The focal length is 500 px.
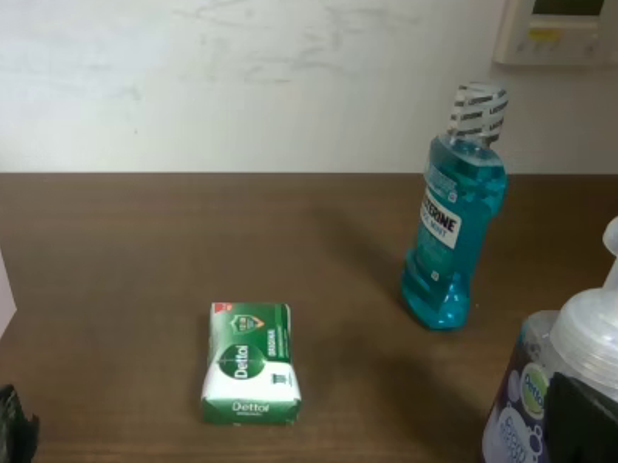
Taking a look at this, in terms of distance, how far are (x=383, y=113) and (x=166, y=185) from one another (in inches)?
10.91

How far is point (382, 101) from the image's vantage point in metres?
0.61

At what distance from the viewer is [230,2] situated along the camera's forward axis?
52.9 cm

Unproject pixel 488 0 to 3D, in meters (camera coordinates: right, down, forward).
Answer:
(0.201, -0.259, 0.577)

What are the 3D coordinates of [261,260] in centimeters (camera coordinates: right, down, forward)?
(-4.4, 2.6, 45.7)

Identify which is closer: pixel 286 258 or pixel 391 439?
pixel 391 439

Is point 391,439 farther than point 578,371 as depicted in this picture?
Yes

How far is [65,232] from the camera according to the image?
46.7cm

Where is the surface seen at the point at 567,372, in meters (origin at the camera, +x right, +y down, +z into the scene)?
(0.106, 0.058, 0.216)

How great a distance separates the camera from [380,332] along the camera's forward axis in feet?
1.25

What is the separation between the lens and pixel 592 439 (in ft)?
0.25

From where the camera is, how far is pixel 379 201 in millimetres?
585

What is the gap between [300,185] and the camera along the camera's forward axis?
607 millimetres

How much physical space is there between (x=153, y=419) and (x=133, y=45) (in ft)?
1.34

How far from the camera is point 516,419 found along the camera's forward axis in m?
0.25

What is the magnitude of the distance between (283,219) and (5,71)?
1.142 feet

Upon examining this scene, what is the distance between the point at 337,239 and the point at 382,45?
241mm

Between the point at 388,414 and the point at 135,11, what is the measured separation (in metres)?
0.47

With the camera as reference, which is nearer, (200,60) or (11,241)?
(11,241)

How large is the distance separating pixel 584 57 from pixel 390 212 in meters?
0.31

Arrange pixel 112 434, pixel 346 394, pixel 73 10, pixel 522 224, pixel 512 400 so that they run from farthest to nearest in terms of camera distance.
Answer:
pixel 522 224
pixel 73 10
pixel 346 394
pixel 112 434
pixel 512 400

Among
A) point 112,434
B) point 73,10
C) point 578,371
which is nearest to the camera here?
point 578,371

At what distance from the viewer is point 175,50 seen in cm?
54.2
